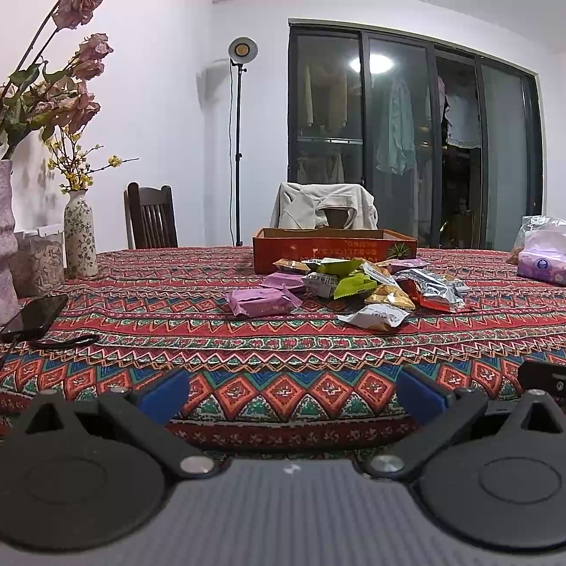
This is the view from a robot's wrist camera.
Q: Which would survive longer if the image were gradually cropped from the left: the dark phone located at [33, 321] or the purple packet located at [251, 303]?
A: The purple packet
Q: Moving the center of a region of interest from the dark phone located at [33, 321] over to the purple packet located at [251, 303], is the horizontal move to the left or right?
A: Right
